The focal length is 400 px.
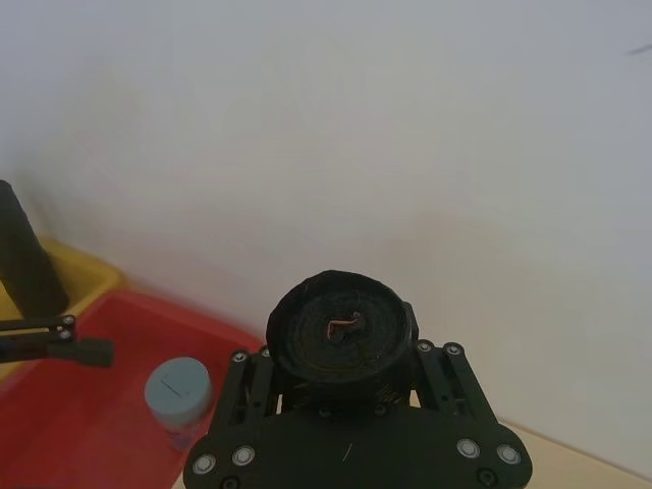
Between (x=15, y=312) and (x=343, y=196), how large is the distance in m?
0.42

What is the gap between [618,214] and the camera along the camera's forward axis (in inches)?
7.73

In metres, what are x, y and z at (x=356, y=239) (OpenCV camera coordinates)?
(0.019, -0.003, 0.271)

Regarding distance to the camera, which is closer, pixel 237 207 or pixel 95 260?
pixel 237 207

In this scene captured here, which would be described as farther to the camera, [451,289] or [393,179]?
[451,289]

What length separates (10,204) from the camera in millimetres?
365

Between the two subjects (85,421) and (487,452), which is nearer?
(487,452)

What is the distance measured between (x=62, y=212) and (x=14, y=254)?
58 mm

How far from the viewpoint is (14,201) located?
1.216 ft

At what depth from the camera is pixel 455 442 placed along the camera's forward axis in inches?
3.88

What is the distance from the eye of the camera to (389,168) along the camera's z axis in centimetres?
23.2

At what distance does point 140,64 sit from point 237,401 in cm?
23.9

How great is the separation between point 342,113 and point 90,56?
0.19 metres

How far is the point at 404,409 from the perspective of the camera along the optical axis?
110 millimetres

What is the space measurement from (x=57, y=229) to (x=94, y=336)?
0.13 m

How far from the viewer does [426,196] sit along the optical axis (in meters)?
0.23

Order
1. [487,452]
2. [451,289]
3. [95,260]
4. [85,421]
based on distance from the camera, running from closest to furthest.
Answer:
[487,452], [451,289], [85,421], [95,260]

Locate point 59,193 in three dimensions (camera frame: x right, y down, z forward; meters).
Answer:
(-0.267, -0.051, 0.394)

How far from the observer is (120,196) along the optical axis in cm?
35.5

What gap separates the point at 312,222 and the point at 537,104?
0.15 metres

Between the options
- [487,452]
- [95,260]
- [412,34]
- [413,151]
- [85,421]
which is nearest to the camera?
[487,452]

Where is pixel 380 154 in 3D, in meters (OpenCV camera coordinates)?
(0.030, -0.052, 0.230)

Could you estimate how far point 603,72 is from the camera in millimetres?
168
